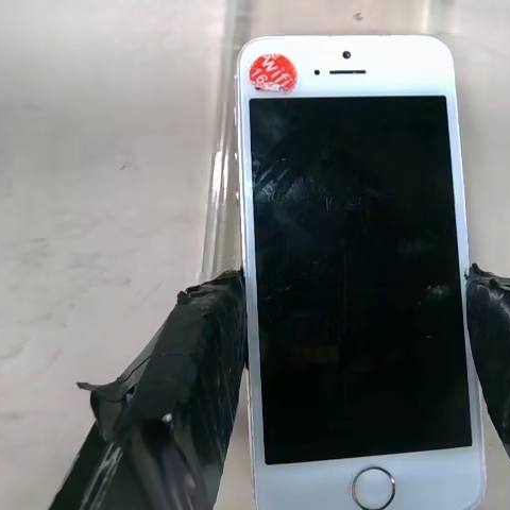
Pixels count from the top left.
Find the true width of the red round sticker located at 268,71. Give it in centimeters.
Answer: 1.1cm
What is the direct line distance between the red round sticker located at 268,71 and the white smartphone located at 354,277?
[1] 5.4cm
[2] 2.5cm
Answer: 1
